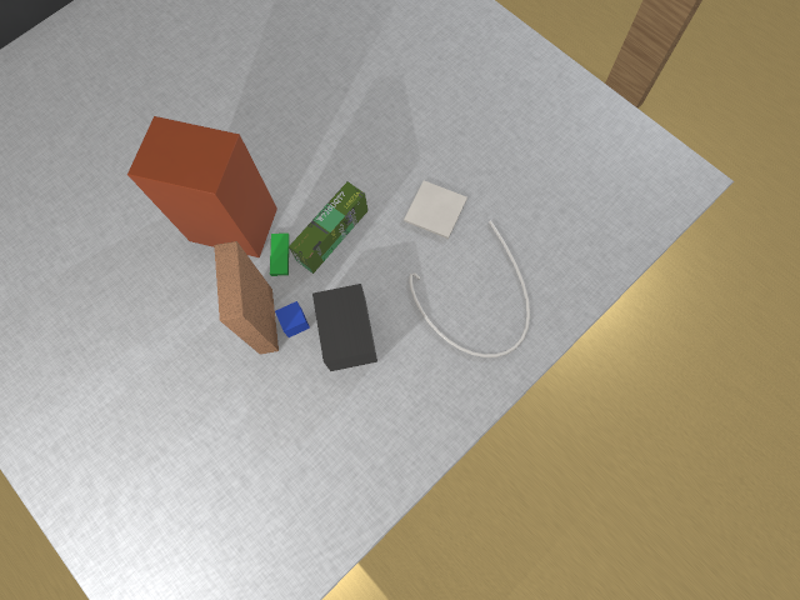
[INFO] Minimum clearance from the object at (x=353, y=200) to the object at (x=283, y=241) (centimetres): 1.3
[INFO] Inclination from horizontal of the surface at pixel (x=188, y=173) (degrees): 0
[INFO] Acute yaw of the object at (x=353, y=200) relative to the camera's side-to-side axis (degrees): 52
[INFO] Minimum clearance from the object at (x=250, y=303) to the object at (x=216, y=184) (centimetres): 5.8
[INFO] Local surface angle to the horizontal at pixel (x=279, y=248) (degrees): 0
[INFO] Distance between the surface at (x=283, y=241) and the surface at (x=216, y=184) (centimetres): 21.0
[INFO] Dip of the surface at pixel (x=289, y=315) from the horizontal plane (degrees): 0
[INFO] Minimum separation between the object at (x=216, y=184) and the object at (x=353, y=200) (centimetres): 6.2
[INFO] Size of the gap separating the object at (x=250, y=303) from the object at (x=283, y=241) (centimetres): 2.3
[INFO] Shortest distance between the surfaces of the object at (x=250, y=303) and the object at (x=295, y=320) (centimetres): 0.7
